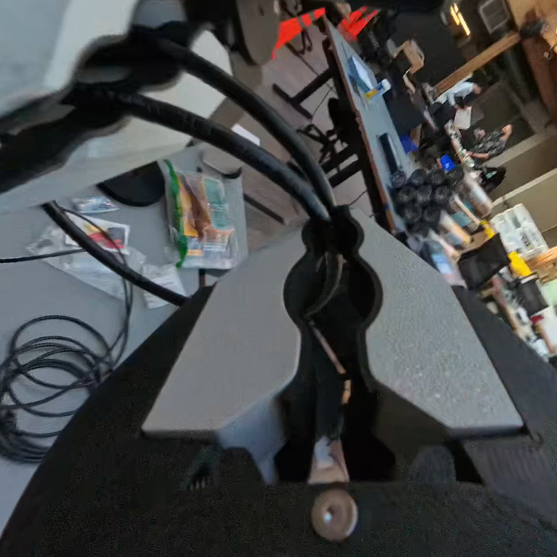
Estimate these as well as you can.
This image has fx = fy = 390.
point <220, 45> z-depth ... 0.137 m.
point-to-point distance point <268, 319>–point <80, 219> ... 0.889 m.
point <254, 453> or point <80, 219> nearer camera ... Point <254, 453>.
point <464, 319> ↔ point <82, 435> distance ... 0.075 m.
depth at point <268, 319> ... 0.088 m.
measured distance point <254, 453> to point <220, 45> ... 0.132 m.
